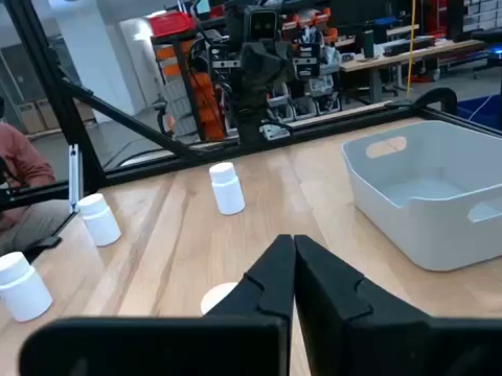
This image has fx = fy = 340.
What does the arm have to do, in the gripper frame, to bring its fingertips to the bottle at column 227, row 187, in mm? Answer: 55 mm left, 113 mm down, 361 mm forward
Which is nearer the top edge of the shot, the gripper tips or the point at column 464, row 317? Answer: The gripper tips
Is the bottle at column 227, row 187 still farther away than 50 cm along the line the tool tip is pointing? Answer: No
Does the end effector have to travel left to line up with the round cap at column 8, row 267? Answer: Yes
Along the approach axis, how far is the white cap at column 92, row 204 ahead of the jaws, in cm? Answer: 34.3 cm
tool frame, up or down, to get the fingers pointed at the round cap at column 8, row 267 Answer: Down
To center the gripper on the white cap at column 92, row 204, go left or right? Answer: Left
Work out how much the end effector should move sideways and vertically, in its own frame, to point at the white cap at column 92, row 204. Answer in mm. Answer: 246 mm left, 132 mm down
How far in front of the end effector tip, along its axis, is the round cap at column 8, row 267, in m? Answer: 0.204 m
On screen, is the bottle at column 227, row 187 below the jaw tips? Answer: No
